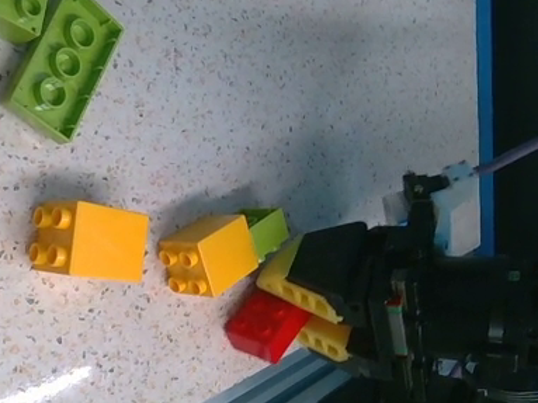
Width across the small green brick near <56, 79>, please. Give it in centimeters. A rough figure will do.
3 cm.
How far is the green square brick near <269, 230> from the small green brick near <56, 79> in centimeters? A rough figure will do.
14 cm.
How far does the small green brick near <56, 79> lie from the point of view of this shot in centimeters? A rough figure will do.
23 cm.
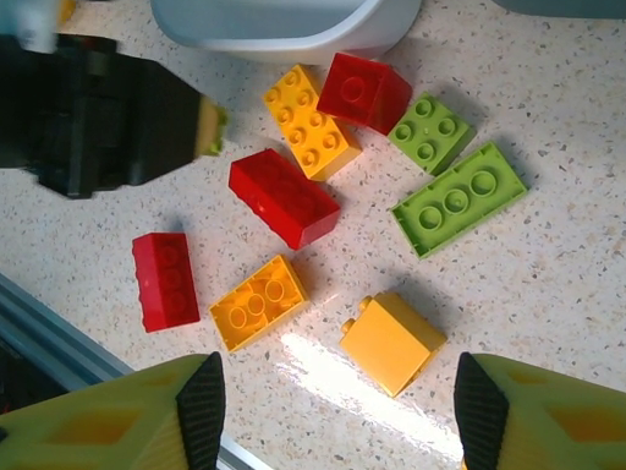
Width across the red lego near <272, 185>, please. Give it in centimeters. A rough figure will do.
4 cm.
How far is the red lego near <272, 185> from the yellow brick near <265, 298> in centimeters? A rough figure will do.
7 cm.
How far does the yellow lego near <323, 145> lie from the point of view of this shot in centimeters? A rough figure will do.
27 cm.
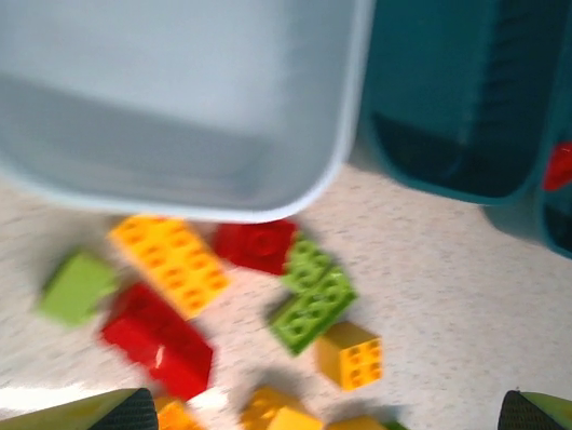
Width across the light green lego near <85, 279>, please. Give it in centimeters. A rough figure will do.
3 cm.
How far is the small green brick near <303, 318> from the red lego near <145, 327> in centimeters? A rough figure will do.
10 cm.
How far does the light green lego near <85, 279> lie from the point of view of this shot in centimeters? A rough figure will do.
19 cm.
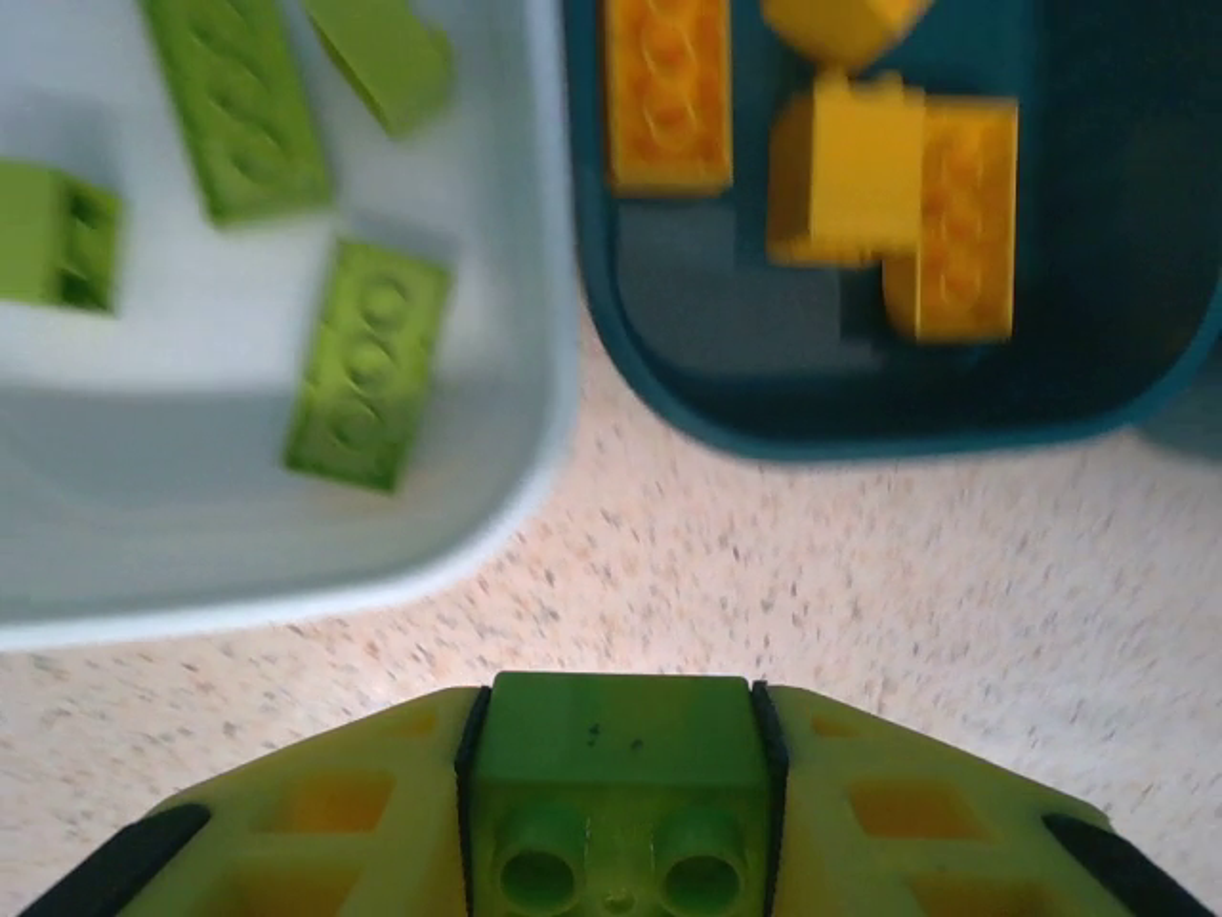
Width across the small green lego near <363, 396>, please. Give it in centimeters. A rough figure will do.
3 cm.
How far is the dark teal tray near <770, 362> from the white tray near <155, 520> in centimeters? A rough figure will do.
18 cm.
How far does the small green lego near <363, 396> lie from the point of view of this shot in centimeters? A rough figure will do.
20 cm.
